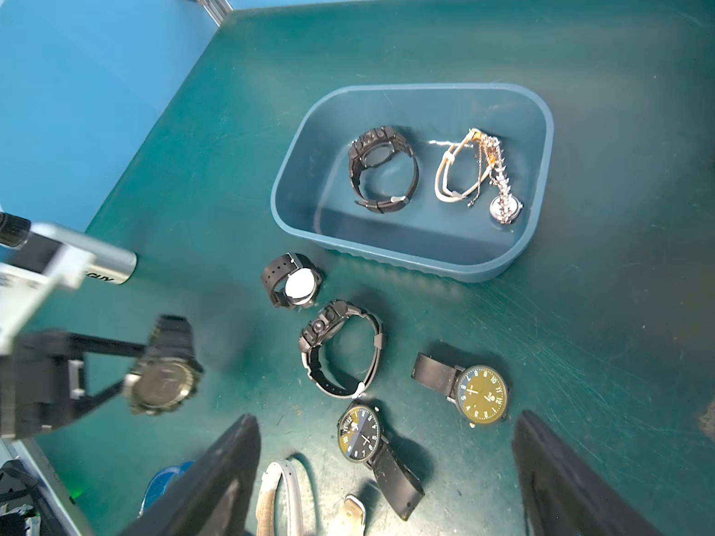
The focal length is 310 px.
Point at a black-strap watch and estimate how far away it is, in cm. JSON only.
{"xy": [380, 143], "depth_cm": 31.5}
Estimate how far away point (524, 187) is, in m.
0.29
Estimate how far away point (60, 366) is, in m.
0.22
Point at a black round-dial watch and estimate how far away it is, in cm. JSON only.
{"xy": [475, 387], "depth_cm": 23.6}
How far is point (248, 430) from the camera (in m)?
0.09
